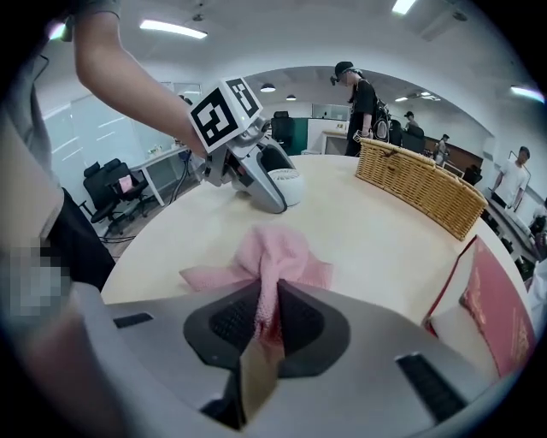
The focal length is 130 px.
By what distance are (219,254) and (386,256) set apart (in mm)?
201

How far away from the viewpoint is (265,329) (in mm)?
90

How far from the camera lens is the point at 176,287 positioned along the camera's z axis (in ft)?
0.350

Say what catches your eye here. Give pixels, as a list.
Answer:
- pink cloth [275, 253]

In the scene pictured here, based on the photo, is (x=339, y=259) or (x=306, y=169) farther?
(x=306, y=169)

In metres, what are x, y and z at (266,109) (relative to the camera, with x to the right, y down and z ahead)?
(-0.268, -4.068, 4.055)

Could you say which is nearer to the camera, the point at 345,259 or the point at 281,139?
the point at 345,259

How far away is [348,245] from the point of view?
5.59 inches

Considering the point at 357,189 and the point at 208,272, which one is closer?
the point at 208,272

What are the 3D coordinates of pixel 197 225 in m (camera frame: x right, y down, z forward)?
(-0.119, 0.014, 0.184)

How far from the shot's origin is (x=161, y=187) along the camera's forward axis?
2.367 meters

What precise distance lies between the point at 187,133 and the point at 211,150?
79 mm

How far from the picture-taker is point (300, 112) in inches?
158.07

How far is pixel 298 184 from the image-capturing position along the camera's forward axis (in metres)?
0.196

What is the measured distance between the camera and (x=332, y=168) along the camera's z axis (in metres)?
0.360

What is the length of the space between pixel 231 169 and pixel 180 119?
11.5 cm

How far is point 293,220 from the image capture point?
0.183 metres
